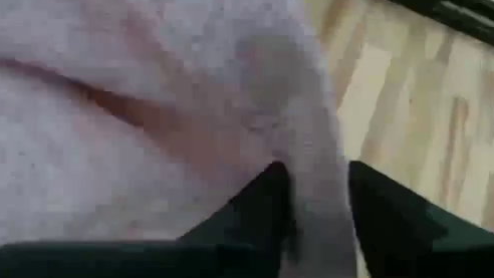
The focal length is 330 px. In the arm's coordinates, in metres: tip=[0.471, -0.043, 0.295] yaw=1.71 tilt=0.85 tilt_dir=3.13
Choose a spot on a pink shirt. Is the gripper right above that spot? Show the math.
Pink shirt: at (312, 170)
Spot straight below the gripper: (320, 179)
Gap right in the image ≈ -0.006 m
Gap up in the image ≈ -0.002 m
Image right, in the arm's axes = (cos(yaw), sin(yaw)) = (cos(1.71), sin(1.71)) = (-0.139, 0.990)
Image up, in the arm's axes = (-sin(yaw), cos(yaw)) = (-0.990, -0.139)
Move = gap right × image right + gap up × image up = -0.006 × (-0.139, 0.990) + (-0.002) × (-0.990, -0.139) = (0.003, -0.006) m
Target = tip + move = (0.471, -0.043) + (0.003, -0.006) = (0.474, -0.049) m
Length of the move = √(0.003² + (-0.006)²) = 0.007 m
Lined up (within 0.02 m)? 0.007 < 0.02, so yes
